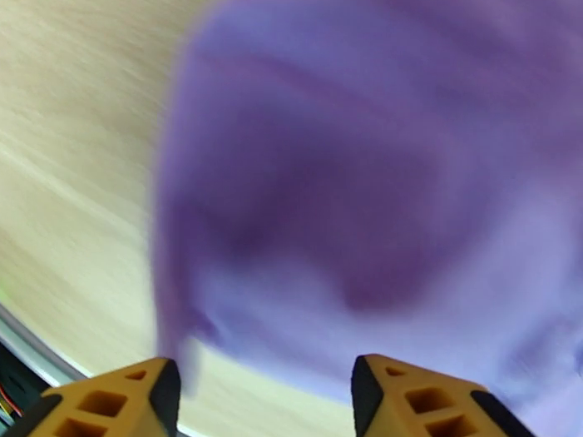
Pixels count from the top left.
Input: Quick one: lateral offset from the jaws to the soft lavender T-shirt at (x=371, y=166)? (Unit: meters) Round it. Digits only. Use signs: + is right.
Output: 0.03
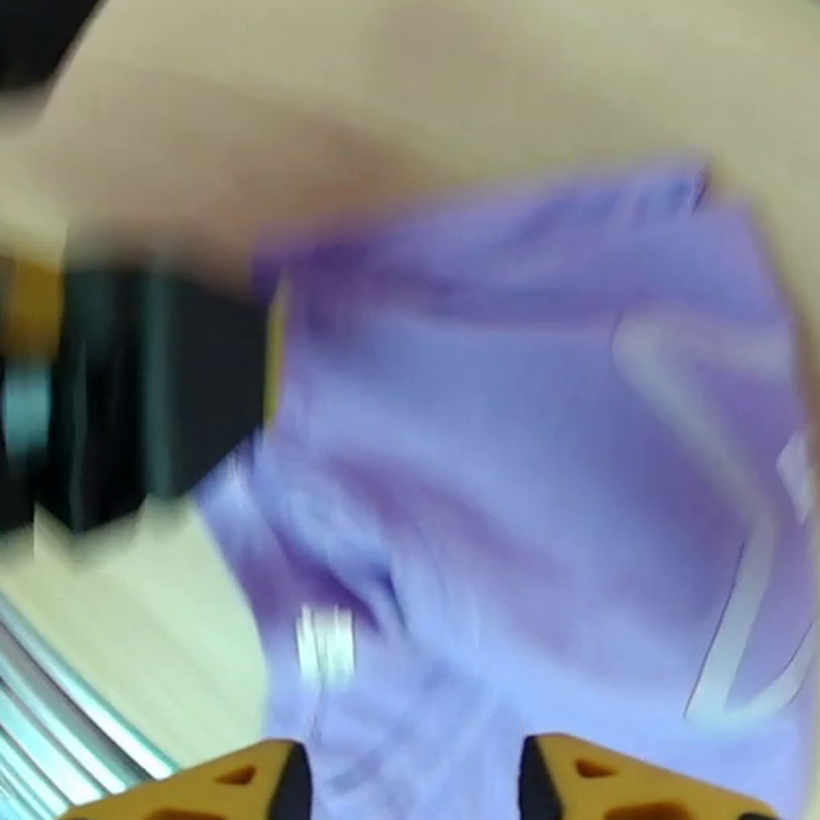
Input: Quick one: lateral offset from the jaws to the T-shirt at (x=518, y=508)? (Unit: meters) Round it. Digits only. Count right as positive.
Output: 0.04
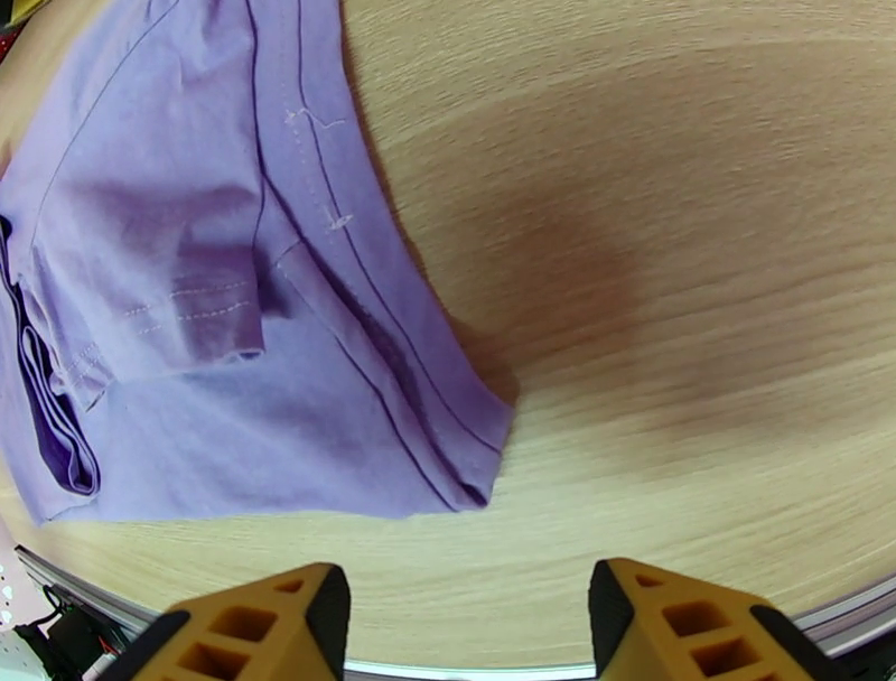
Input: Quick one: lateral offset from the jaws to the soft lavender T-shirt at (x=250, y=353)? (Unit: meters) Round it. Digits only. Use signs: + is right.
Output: -0.07
